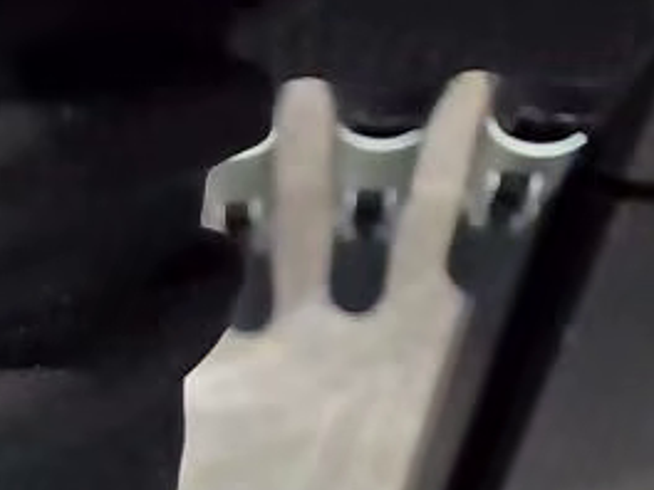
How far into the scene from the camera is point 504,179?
0.573 feet

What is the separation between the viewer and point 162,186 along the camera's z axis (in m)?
0.062

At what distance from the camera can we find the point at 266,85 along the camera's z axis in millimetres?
70

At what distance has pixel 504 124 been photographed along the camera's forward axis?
5.73 inches

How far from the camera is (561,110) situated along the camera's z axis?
12.8 centimetres

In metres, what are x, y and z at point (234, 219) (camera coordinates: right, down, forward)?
(-0.019, -0.005, 0.156)

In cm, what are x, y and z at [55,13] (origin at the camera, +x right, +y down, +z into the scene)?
(-1.8, -1.5, 5.2)

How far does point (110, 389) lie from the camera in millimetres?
62

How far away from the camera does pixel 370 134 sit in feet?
0.497

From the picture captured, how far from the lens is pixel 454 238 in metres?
0.185

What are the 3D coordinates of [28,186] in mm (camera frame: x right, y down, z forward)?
(-20, -4, 52)

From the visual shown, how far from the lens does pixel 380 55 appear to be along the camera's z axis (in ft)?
0.288

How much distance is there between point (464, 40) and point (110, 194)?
0.157ft
